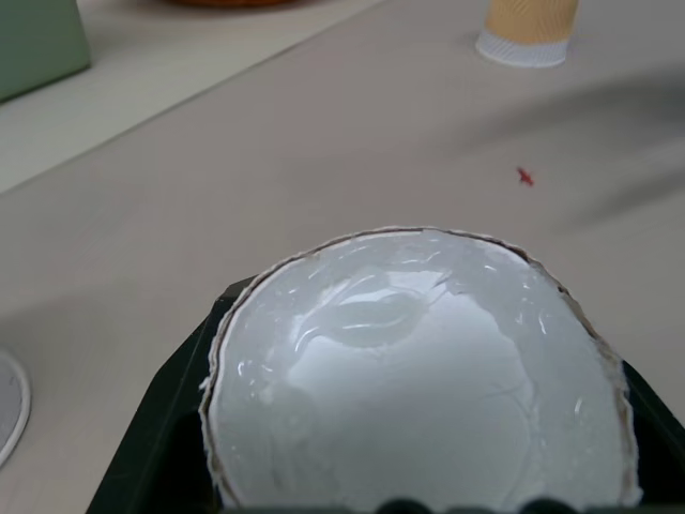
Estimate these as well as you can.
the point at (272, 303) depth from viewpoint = 7.3 cm
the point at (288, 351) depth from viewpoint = 7.1 cm
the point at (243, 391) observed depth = 6.5 cm
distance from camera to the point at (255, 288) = 7.2 cm
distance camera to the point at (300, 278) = 7.5 cm
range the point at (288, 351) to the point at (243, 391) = 1.0 cm
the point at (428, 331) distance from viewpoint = 7.3 cm
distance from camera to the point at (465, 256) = 7.5 cm
